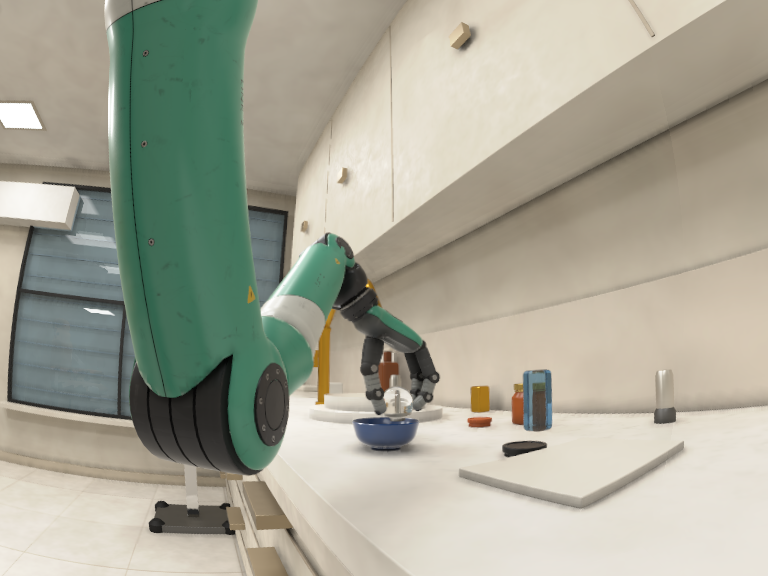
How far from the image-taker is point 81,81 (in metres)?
1.822

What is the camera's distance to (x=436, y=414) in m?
1.045

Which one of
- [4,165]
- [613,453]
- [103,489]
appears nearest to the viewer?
[613,453]

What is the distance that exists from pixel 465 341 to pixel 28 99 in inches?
138.42

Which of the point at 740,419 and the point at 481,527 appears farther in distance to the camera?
the point at 740,419

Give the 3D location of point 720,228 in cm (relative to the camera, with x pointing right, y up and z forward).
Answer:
(75.6, 13.4, 61.9)

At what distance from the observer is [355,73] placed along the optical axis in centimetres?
218.6

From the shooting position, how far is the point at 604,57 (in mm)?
611

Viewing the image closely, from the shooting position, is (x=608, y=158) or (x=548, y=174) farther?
(x=548, y=174)

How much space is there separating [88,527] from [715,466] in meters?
2.766

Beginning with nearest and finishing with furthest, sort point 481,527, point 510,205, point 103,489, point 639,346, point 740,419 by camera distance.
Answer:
1. point 481,527
2. point 740,419
3. point 639,346
4. point 510,205
5. point 103,489

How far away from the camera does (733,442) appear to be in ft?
1.070

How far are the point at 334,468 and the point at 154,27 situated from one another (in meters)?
0.501

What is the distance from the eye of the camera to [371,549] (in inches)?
9.16

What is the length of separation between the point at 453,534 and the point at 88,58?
2.957 meters

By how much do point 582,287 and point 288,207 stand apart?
10.961 ft

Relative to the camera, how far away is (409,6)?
5.028ft

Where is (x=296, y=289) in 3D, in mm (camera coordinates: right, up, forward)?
(-99, -2, 426)

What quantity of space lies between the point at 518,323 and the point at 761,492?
103.8cm

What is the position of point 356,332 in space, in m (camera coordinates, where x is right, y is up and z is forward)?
(-0.179, -0.289, 2.475)

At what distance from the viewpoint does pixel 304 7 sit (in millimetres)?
1640

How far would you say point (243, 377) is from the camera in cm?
21.7
